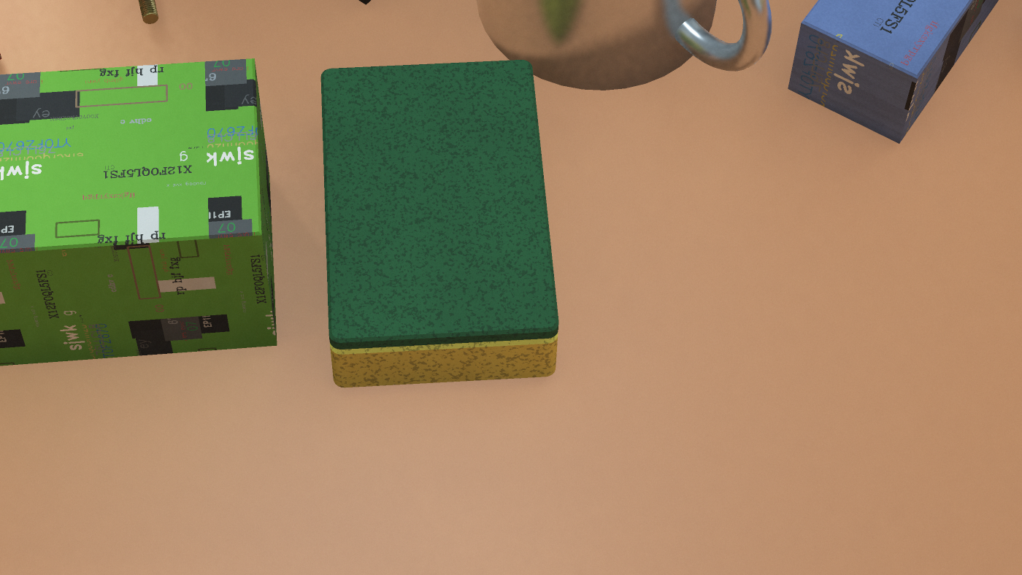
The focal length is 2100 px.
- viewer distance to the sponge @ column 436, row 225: 69.8cm
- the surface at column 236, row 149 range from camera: 67.0cm
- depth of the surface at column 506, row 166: 71.2cm
